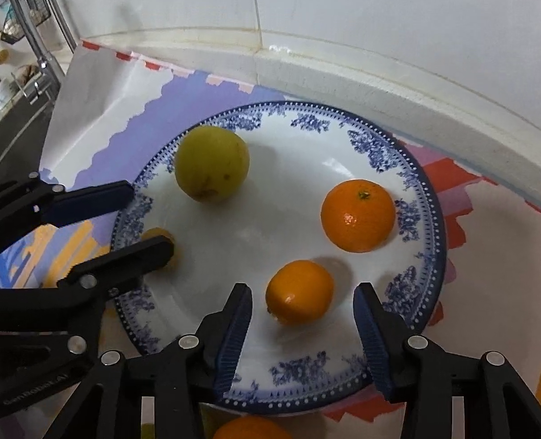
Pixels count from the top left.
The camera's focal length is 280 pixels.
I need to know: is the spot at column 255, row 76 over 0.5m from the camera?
No.
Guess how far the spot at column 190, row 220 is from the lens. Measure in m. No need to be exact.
Looks like 0.18m.
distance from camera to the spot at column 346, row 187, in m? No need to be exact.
Somewhere near 0.14m.
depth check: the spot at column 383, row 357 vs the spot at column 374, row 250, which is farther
The spot at column 374, row 250 is the more distant one.
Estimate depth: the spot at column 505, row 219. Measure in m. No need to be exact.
Roughly 0.14m from the viewpoint.
